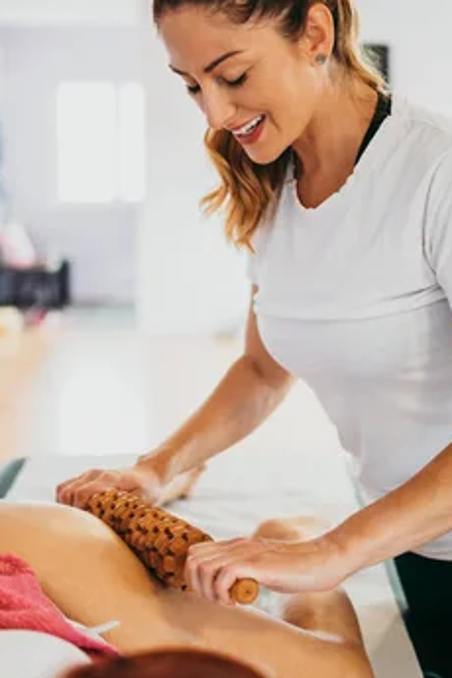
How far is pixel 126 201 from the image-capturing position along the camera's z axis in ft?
30.5

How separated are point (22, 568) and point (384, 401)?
44cm

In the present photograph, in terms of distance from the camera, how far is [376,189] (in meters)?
1.15

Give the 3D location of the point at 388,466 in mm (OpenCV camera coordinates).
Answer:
(185, 145, 1266)

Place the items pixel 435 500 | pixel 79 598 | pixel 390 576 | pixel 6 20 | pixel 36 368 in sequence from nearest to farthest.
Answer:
pixel 435 500 → pixel 79 598 → pixel 390 576 → pixel 36 368 → pixel 6 20

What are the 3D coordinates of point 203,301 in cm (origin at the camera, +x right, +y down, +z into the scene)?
(-15, -24, 715)

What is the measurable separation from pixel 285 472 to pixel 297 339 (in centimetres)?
102

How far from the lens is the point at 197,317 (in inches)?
282

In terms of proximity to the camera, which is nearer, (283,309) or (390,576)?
(283,309)

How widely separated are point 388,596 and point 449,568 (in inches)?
16.0

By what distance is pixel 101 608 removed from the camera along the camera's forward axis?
1267mm

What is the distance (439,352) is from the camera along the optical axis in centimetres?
118

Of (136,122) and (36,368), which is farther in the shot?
(136,122)

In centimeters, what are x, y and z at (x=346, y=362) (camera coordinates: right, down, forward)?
(13, 3, 121)

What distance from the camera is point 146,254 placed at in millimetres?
7090

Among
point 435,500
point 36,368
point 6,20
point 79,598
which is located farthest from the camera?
point 6,20

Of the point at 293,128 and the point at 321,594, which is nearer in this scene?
the point at 293,128

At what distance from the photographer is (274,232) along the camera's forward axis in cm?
128

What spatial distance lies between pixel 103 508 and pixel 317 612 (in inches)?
11.9

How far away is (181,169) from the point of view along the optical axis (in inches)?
272

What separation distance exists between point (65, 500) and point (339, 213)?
586 mm

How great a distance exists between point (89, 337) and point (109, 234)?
85.9 inches

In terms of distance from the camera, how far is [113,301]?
30.4ft
